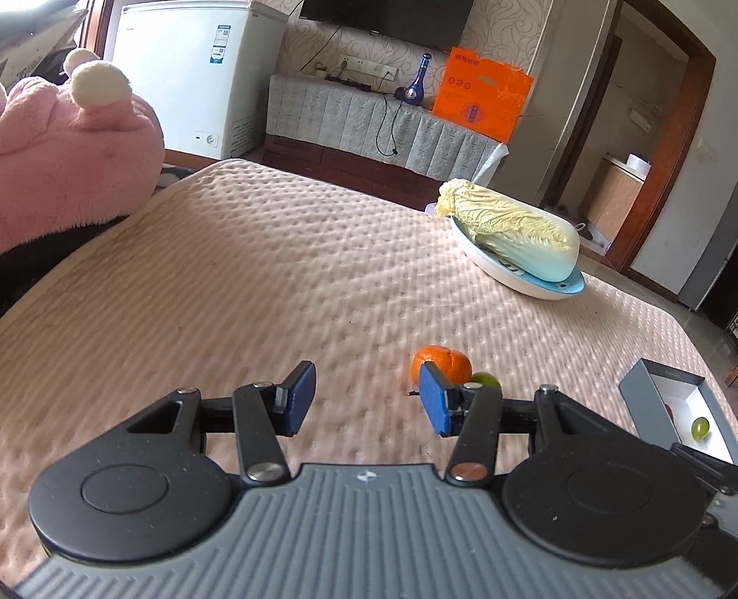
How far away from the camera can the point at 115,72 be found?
7.00 inches

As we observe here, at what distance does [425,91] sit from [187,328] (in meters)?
1.904

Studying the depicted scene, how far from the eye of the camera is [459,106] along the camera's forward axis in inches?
56.32

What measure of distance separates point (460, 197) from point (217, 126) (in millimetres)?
1439

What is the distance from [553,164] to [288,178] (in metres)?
1.973

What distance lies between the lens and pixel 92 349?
16.2cm

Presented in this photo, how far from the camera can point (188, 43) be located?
3.686 ft

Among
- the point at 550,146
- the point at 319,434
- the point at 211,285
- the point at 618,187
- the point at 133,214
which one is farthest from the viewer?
the point at 618,187

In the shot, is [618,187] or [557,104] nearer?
[557,104]

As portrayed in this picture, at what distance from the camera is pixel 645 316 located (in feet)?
1.514

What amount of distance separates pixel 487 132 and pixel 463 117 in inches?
5.40

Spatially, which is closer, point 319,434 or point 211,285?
point 319,434

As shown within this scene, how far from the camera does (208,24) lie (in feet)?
3.526

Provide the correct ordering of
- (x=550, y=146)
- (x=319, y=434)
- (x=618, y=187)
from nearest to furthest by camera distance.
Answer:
(x=319, y=434), (x=550, y=146), (x=618, y=187)

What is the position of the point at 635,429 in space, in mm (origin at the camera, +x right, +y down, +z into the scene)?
(258, 136, 236)

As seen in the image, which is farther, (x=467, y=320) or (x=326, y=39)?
(x=326, y=39)

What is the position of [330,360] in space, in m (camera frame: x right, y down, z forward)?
(-0.024, 0.048, 0.224)

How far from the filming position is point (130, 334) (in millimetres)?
183

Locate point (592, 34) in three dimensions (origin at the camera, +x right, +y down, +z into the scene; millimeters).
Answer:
(1358, -1540, 1299)

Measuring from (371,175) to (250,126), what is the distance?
72.8 centimetres

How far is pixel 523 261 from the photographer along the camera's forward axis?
0.394m

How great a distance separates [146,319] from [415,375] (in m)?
0.184

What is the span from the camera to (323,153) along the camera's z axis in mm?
1636
